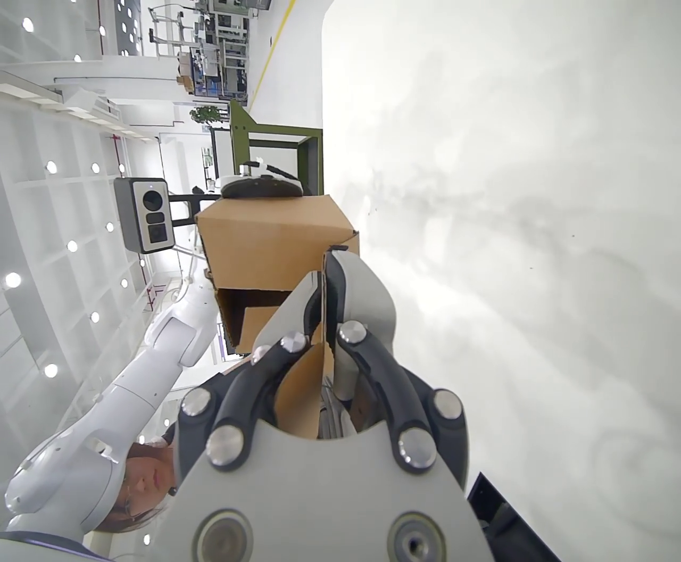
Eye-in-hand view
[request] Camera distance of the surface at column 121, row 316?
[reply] about 546.5cm
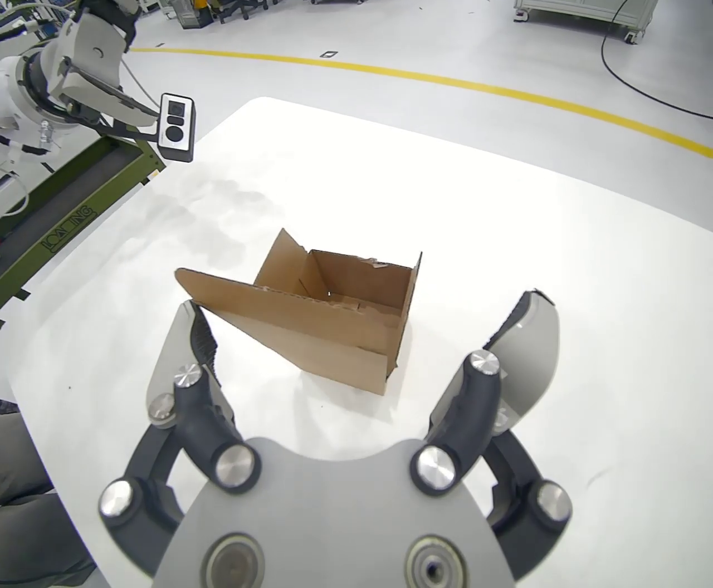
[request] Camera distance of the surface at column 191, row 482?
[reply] about 22.4cm
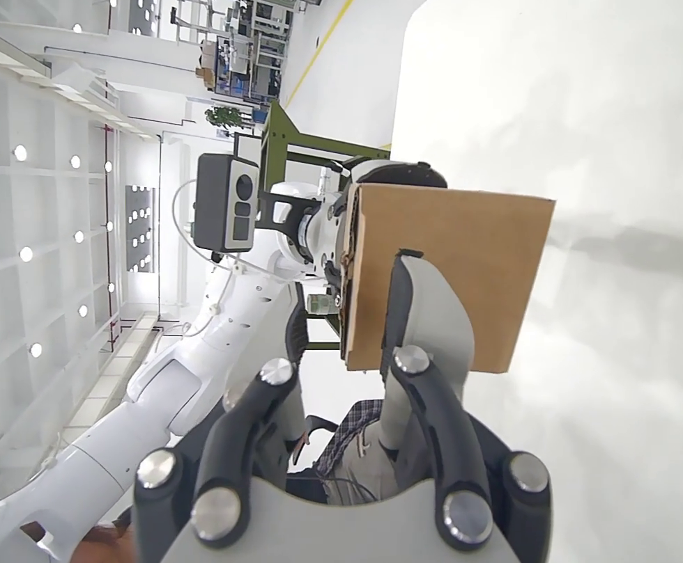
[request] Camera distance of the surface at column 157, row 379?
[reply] about 46.2cm
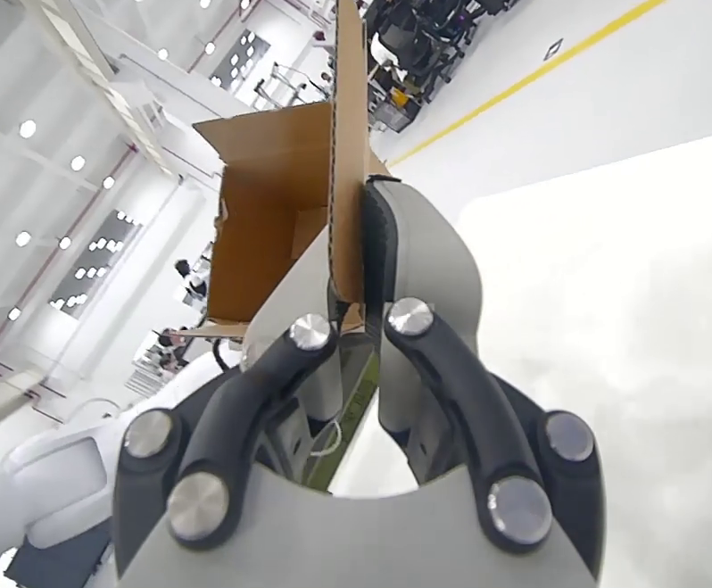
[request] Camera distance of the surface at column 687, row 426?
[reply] about 27.4cm
